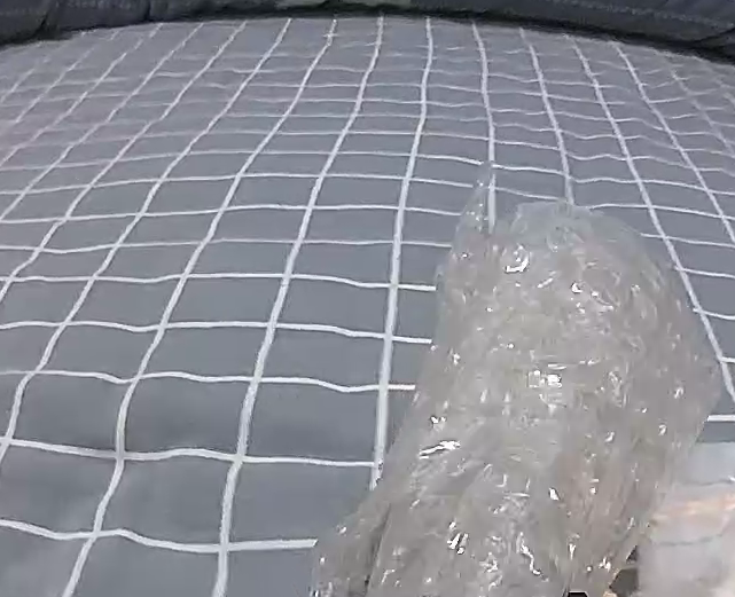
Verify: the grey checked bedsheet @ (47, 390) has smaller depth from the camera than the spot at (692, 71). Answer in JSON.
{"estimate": true}

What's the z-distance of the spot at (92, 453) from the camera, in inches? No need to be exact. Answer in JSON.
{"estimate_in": 10}

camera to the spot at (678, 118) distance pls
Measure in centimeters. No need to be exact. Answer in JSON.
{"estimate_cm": 55}

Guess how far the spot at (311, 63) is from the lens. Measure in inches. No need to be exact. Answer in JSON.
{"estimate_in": 24}

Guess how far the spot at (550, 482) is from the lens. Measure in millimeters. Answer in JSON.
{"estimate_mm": 99}

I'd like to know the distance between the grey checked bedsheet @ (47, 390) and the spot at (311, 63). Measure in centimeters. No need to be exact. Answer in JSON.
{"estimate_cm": 43}

